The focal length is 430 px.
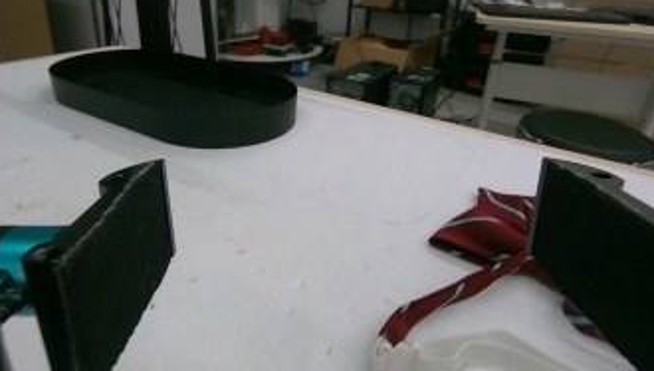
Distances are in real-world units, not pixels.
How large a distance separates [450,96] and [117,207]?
2894mm

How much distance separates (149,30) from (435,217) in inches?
55.49

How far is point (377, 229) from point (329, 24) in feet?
11.388

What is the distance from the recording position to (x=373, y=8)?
3.094 m

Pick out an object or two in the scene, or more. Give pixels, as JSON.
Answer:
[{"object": "bow tie", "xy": [488, 229]}]

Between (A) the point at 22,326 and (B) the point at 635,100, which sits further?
(B) the point at 635,100

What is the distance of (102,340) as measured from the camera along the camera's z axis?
0.227ft

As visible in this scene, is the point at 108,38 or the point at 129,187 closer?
the point at 129,187

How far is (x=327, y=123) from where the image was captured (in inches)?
17.27

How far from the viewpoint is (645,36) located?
123.5 cm

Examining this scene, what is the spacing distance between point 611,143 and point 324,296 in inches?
42.87

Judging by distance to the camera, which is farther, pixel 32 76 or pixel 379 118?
pixel 32 76

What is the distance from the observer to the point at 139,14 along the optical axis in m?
1.391

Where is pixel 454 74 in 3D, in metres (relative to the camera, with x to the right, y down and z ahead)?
(0.839, -0.733, 2.848)

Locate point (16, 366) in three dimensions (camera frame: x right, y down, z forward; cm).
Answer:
(-12.8, 7.5, 17.4)

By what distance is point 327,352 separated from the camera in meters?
0.194

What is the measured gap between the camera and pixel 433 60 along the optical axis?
2.798 meters

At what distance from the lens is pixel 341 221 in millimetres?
285
